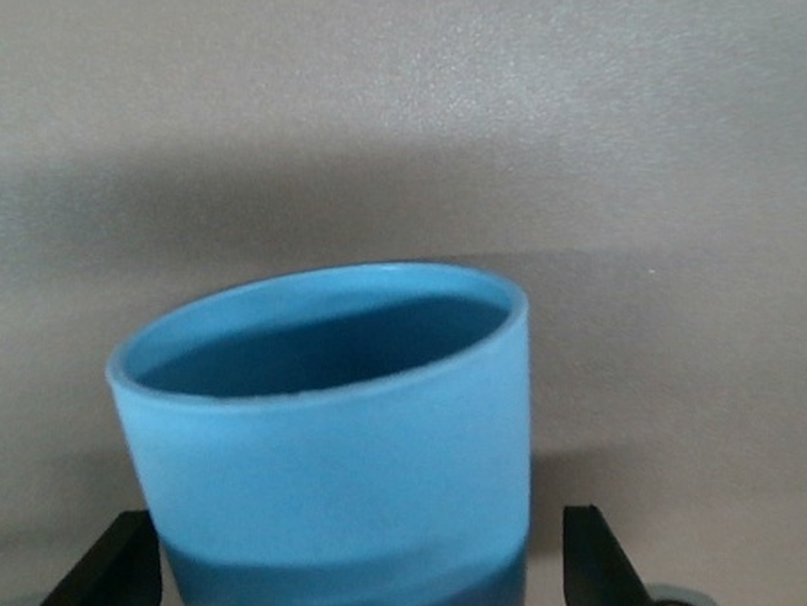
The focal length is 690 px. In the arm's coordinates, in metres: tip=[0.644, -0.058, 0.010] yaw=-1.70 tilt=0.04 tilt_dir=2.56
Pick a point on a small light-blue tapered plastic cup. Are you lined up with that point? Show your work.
Small light-blue tapered plastic cup: at (326, 423)
Spot straight below the gripper: (362, 521)
Error right in the image ≈ 0.000 m
Error up in the image ≈ 0.045 m
Image right, in the arm's axes = (cos(yaw), sin(yaw)) = (cos(-1.70), sin(-1.70)) = (-0.129, -0.992)
Image up, in the arm's axes = (-sin(yaw), cos(yaw)) = (0.992, -0.129)
Move = error right × image right + error up × image up = 0.000 × (-0.129, -0.992) + 0.045 × (0.992, -0.129) = (0.045, -0.006) m
Target = tip + move = (0.644, -0.058) + (0.045, -0.006) = (0.689, -0.064) m
Length of the move = √(0.045² + (-0.006)²) = 0.045 m
Lined up (within 0.02 m)? 0.045 ≥ 0.02, so no
